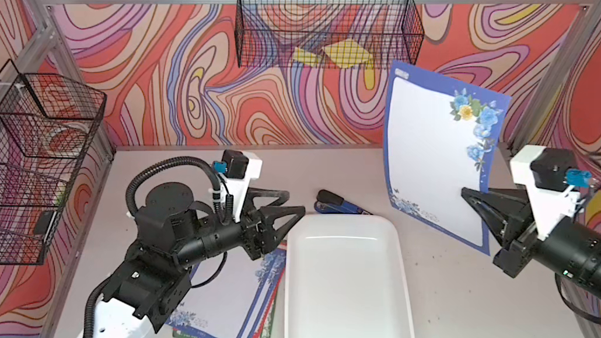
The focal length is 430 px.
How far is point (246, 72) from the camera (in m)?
1.086
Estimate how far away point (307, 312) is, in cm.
90.2
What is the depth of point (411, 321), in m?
0.833
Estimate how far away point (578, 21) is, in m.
0.970
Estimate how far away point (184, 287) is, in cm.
54.5
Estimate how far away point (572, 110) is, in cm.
104.7
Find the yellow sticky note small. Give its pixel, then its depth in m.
(311, 60), 0.851 m
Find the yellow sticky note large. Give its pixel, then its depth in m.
(346, 53), 0.925 m
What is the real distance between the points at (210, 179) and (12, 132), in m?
0.495
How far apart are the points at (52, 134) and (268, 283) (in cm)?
54.9
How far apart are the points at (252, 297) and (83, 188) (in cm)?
56.7
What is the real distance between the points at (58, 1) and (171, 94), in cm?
31.9
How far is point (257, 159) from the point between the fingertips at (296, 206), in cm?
11.6
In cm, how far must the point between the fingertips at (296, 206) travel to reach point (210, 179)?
15.9
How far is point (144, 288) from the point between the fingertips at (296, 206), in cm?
24.7
